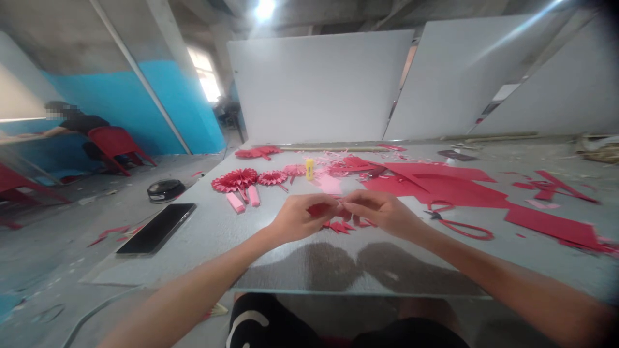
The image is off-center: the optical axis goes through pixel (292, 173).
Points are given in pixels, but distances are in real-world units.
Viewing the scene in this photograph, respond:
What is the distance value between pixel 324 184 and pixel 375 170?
8.75 inches

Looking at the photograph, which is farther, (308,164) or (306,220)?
(308,164)

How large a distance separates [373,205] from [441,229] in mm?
201

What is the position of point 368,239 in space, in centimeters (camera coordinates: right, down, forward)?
(15.3, 17.5, 30.8)

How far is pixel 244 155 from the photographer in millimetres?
774

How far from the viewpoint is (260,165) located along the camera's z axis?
2.170ft

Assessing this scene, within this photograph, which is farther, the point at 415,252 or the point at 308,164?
the point at 308,164

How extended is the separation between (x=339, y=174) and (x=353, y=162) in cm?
13.6

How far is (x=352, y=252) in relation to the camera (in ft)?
0.931

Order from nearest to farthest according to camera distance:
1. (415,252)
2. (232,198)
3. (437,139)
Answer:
(415,252), (232,198), (437,139)

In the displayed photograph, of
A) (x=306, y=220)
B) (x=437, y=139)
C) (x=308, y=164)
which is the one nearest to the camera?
(x=306, y=220)

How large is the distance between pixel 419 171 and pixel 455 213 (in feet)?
0.765

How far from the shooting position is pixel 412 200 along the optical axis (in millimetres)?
412

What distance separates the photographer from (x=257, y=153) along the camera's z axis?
789mm

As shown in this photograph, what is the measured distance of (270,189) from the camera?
492 mm

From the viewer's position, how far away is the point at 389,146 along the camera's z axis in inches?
32.70

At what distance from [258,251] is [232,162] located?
594mm

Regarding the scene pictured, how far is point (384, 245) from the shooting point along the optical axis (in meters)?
0.294

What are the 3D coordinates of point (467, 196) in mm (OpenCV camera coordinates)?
(479, 81, 421)

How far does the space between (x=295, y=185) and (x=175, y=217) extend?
0.372 m

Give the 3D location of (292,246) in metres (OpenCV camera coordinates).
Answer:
(0.001, 0.189, 0.301)

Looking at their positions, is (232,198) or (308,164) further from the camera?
(308,164)

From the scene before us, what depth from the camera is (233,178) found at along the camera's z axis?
51.8cm
